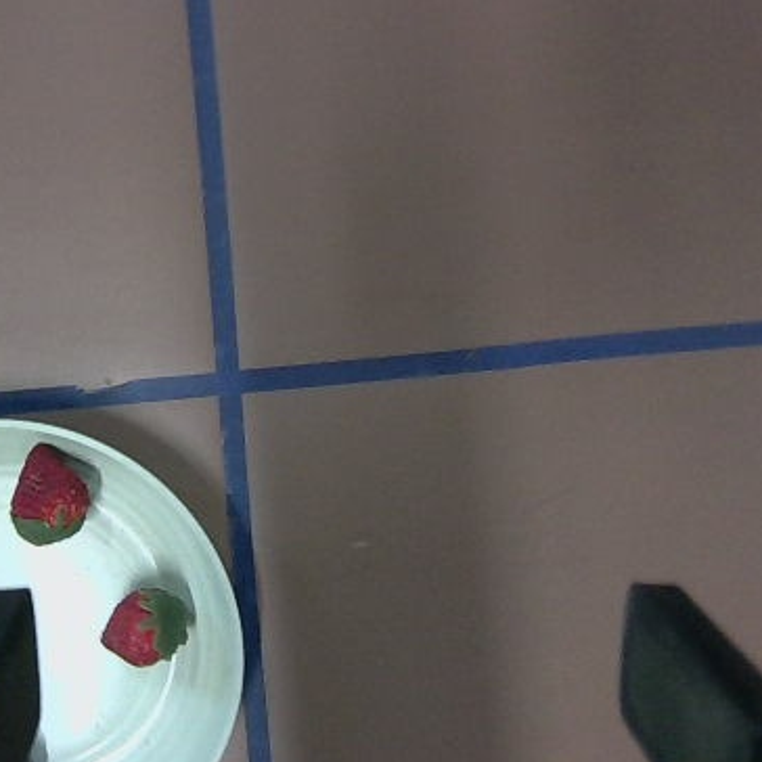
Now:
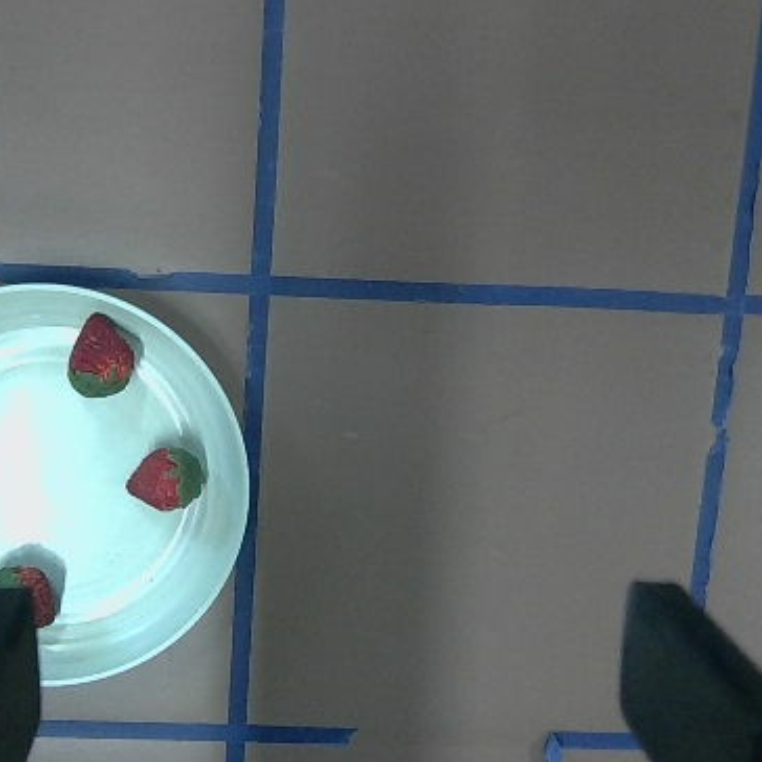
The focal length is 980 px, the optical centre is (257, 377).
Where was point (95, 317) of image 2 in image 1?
[38, 448]
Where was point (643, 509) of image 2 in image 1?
[736, 591]
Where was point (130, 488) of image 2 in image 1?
[105, 643]
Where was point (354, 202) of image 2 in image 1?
[325, 270]
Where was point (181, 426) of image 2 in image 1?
[155, 560]
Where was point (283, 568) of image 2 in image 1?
[305, 710]
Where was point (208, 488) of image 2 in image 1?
[197, 630]
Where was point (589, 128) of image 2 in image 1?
[597, 142]
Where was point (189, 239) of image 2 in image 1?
[138, 341]
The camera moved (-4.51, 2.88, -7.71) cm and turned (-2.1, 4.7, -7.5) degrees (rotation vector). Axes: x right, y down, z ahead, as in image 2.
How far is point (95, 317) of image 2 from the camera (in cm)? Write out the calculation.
Same point in image 1: (38, 448)
Lens distortion: small
Without the rotation = (38, 448) rotated by (2.1, -4.7, 7.5) degrees = (-53, 378)
Parallax in x = -53 − 95 = -148 px
Pixels from centre = -53 − 257 = -310 px
Depth = (focal length × move right − pixels from centre × move ahead) / parallax = (980 × (-4.51) − (-310) × (-7.71)) / (-148) = (-4419.8 − 2390.1) / (-148) = -6809.9 / (-148) = 46.0 cm
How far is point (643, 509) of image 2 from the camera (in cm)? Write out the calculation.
Same point in image 1: (736, 591)
Lens distortion: small
Without the rotation = (736, 591) rotated by (2.1, -4.7, 7.5) degrees = (609, 600)
Parallax in y = 600 − 509 = 91 px
Pixels from centre = 600 − 377 = 223 px
Depth = (focal length × move down − pixels from centre × move ahead) / parallax = (980 × 2.88 − 223 × (-7.71)) / 91 = (2822.4 − (-1719.33)) / 91 = 4541.73 / 91 = 49.9 cm
